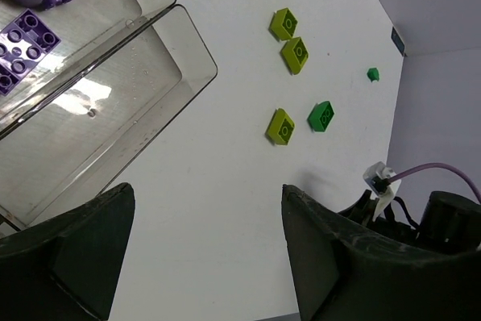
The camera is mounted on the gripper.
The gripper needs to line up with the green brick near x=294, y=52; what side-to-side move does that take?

12.0 centimeters to the right

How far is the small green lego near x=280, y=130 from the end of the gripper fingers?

34.4 centimeters

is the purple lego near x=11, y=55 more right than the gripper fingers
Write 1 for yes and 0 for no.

0

